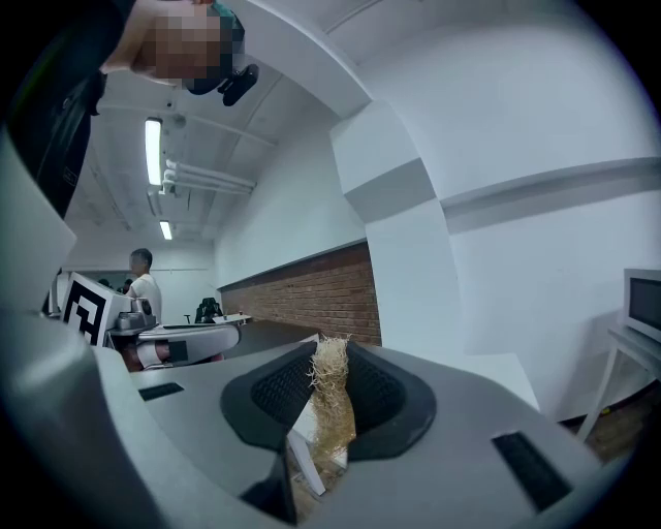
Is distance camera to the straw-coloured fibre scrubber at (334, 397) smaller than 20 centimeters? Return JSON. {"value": true}
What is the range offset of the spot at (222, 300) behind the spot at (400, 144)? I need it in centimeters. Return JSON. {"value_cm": 358}
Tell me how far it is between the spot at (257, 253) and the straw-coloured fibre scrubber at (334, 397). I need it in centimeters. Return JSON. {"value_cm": 205}
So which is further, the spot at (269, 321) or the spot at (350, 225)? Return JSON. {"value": "spot at (269, 321)"}
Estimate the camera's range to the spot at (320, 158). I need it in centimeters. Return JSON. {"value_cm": 114}
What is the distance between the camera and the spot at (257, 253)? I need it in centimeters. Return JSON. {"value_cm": 188}
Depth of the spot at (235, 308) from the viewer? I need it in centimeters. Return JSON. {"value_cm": 312}
